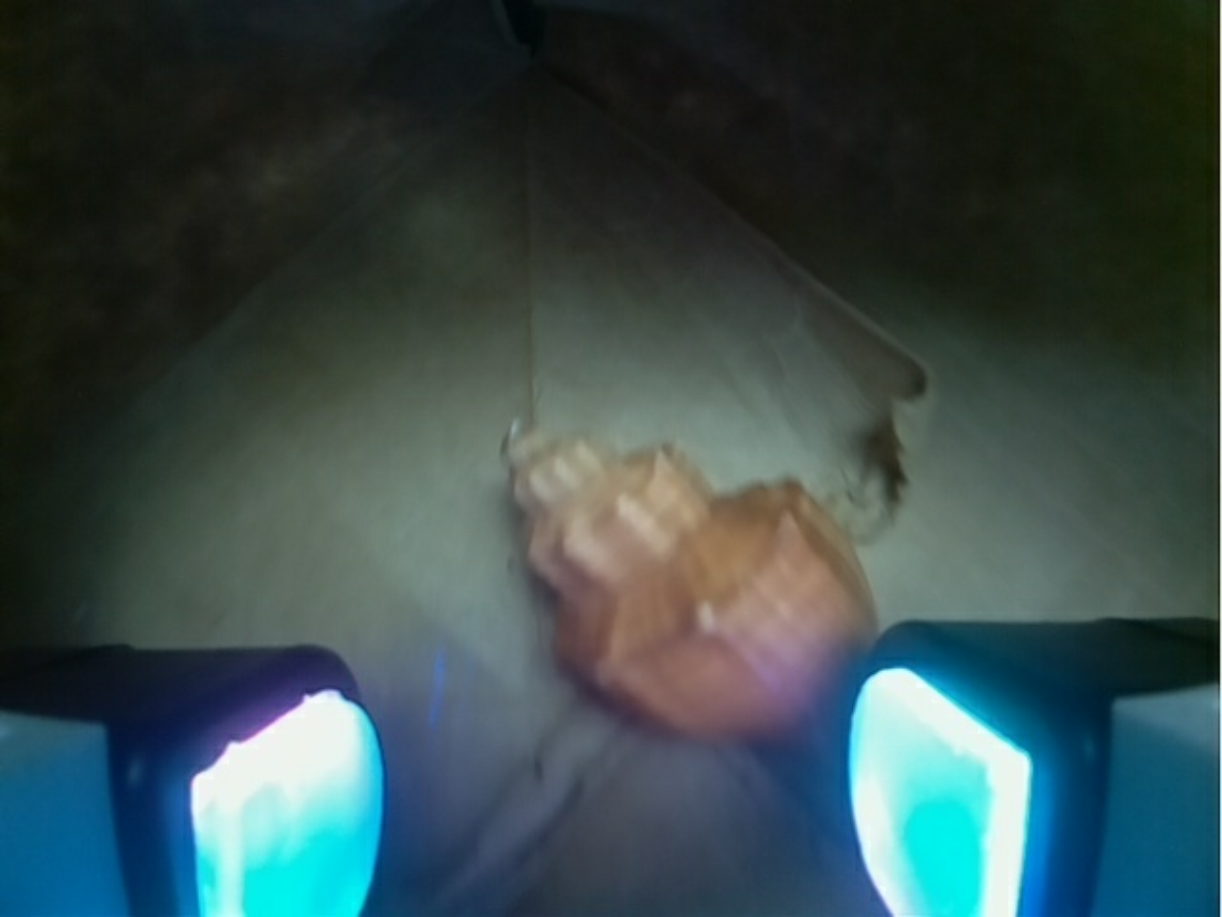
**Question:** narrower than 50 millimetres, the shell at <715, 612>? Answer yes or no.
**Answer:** yes

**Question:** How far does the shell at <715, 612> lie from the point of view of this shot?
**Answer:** 62 millimetres

